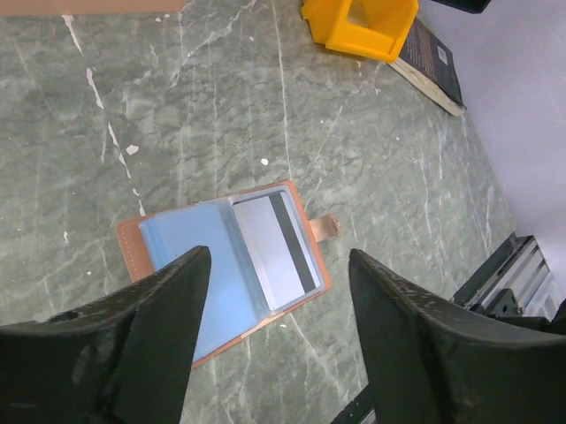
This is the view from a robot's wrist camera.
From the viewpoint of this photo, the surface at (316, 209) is 33.2cm away.
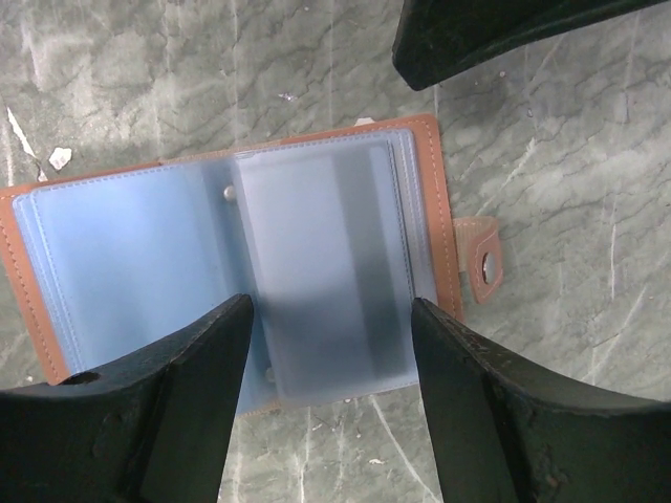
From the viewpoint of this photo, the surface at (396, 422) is 17.6cm away.
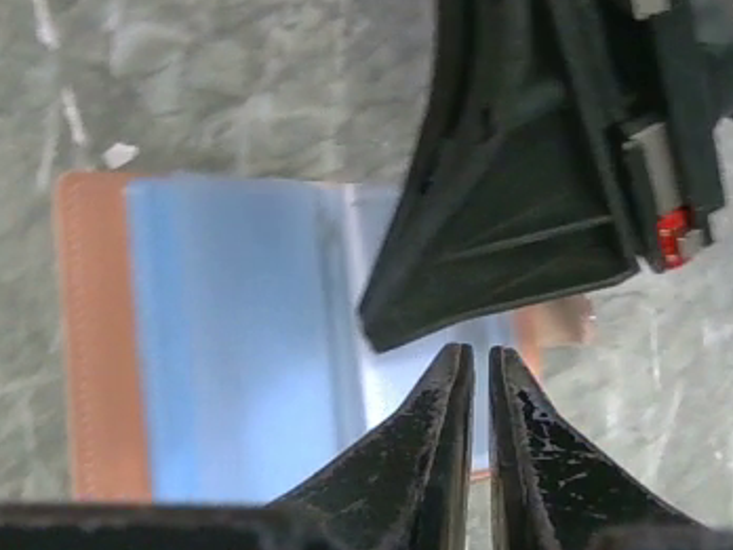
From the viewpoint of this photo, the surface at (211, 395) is 23.8cm away.
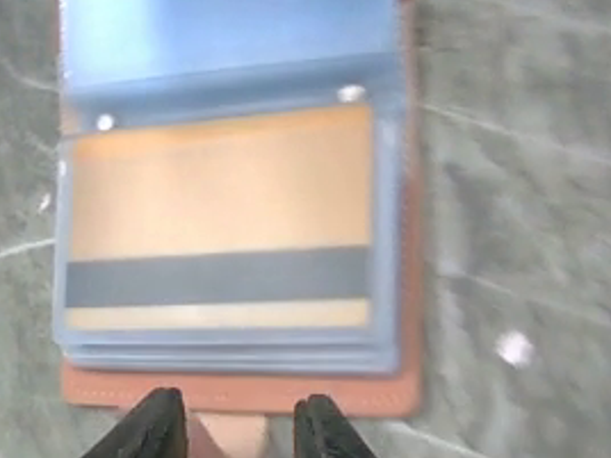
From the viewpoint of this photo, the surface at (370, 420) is 22.3cm away.
